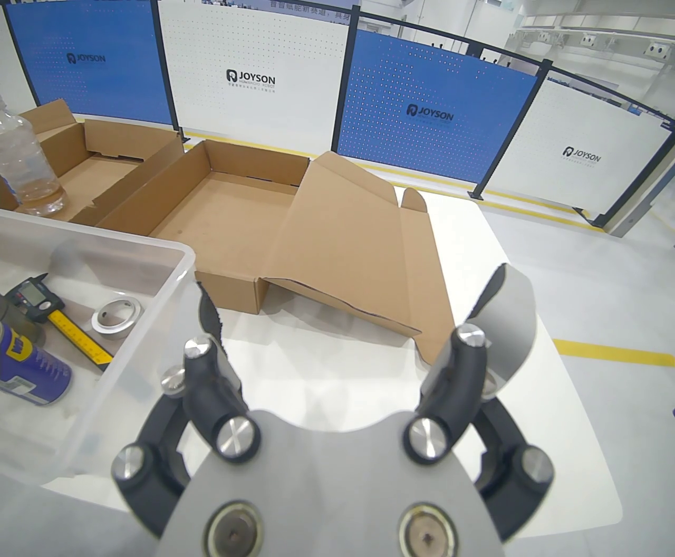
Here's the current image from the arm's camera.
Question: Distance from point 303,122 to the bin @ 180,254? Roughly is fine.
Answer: Straight-line distance, the bin @ 180,254 to point 303,122: 2.4 m.

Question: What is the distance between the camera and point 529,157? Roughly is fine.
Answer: Point 529,157 sits 2.2 m from the camera.

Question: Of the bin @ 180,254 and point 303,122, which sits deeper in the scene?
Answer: Comparing how far the bin @ 180,254 and point 303,122 are from the camera, the farther is point 303,122.

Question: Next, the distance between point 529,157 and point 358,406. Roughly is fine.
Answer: Going straight from point 529,157 to point 358,406 covers 2.8 m.

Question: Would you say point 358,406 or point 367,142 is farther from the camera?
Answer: Of point 358,406 and point 367,142, the one with the larger depth is point 367,142.

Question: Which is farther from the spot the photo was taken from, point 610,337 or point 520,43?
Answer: Of point 610,337 and point 520,43, the camera is farther from point 520,43.

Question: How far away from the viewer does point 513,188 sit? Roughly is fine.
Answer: Looking through the camera, point 513,188 is about 2.4 m away.

